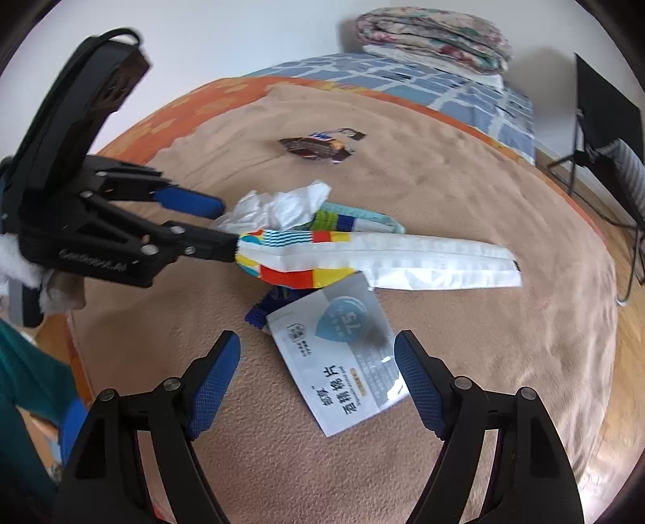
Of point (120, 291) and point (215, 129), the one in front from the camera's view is point (120, 291).
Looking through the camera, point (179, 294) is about 166 mm away.
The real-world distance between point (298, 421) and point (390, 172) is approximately 221 mm.
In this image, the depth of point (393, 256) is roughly 140 mm.
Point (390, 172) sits 223 mm from the camera.
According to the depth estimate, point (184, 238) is 117 mm from the camera.
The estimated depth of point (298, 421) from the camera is 119 mm.
